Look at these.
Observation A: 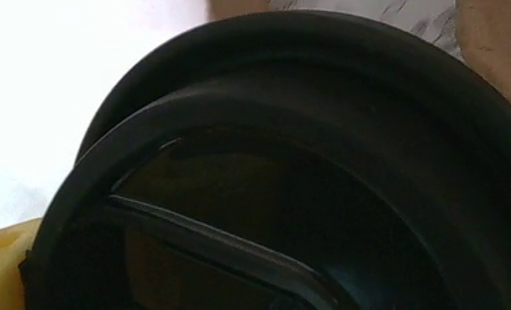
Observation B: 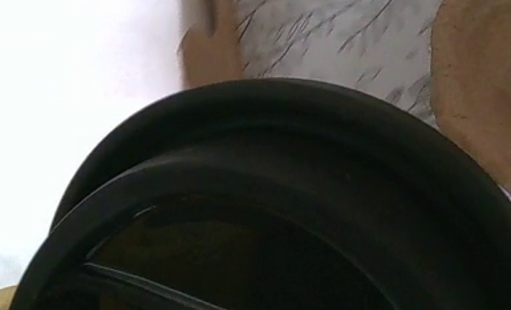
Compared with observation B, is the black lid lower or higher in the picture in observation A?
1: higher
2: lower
1: higher

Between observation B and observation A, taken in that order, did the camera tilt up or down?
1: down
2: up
1: down

